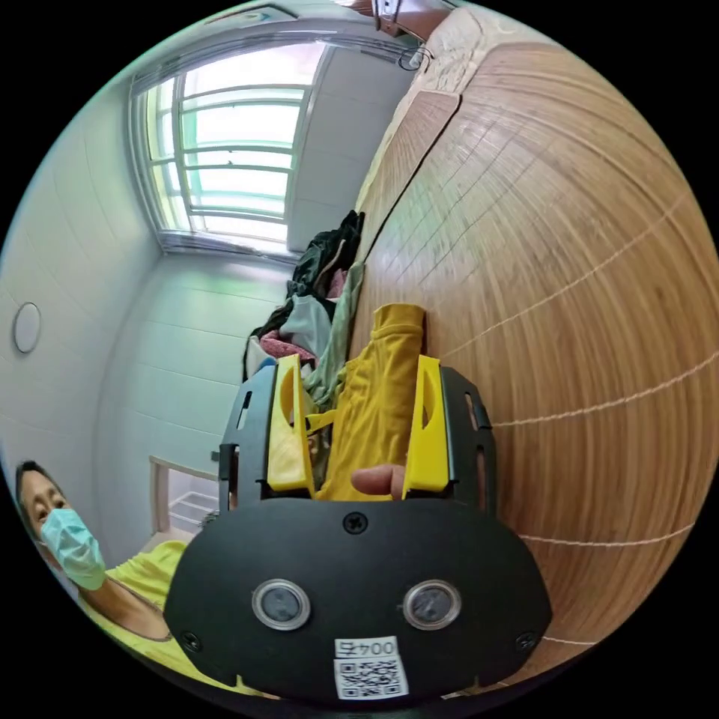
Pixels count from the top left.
Estimate how far from the lens pixel x=231, y=318 is. Answer in a sentence.

In camera coordinates, pixel x=231, y=318 has a depth of 2.43 m.

Judge whether pixel x=292, y=209 lies more than 5 m away from the camera.

Nope

Depth estimate for pixel x=279, y=331, please. Answer in a sentence.

Pixel x=279, y=331 lies at roughly 0.97 m from the camera.

the camera and pixel x=284, y=264 less than 1.8 m apart?

Nope

